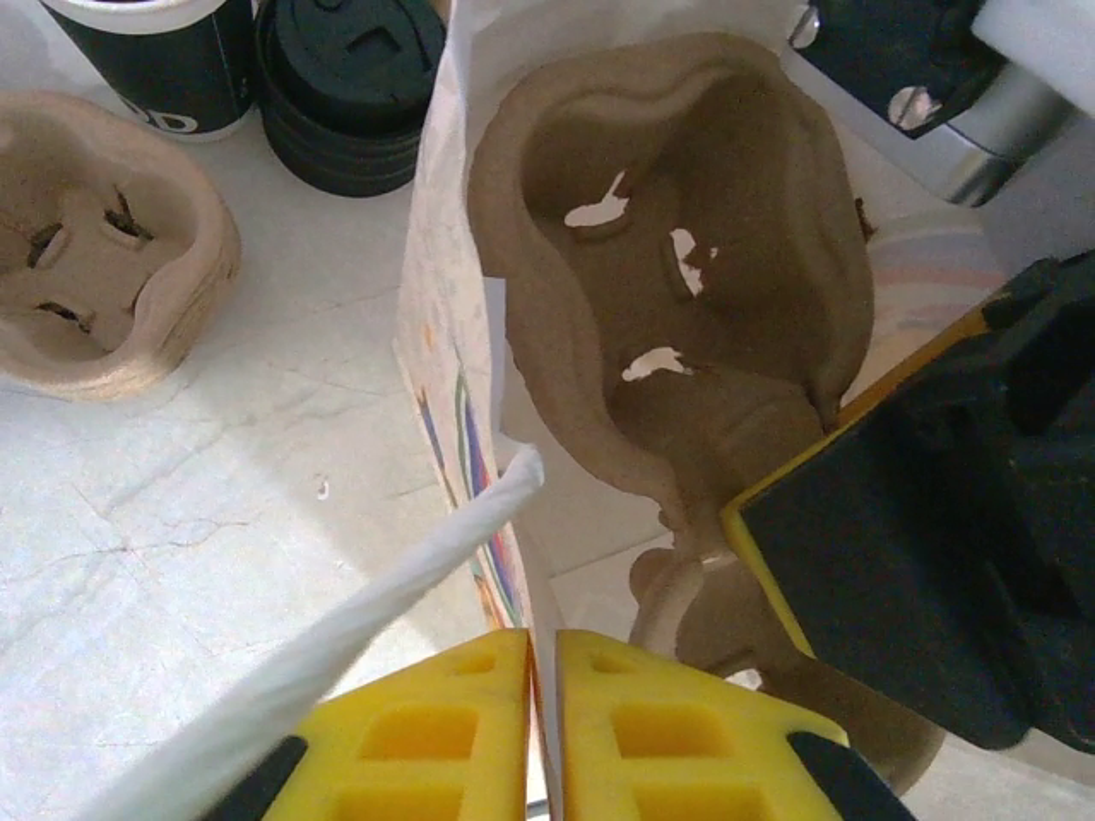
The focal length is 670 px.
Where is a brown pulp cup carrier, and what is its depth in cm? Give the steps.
Location: (120, 238)
Edges: (120, 120), (120, 395)
Size in pixels = 395 - 120 = 275 px
Physical size ~ 10.7 cm
Depth = focal length * physical size / size in pixels = 670 * 10.7 / 275 = 26.1 cm
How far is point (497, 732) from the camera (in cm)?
6.4
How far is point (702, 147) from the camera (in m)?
0.18
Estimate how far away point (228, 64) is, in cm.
28.1
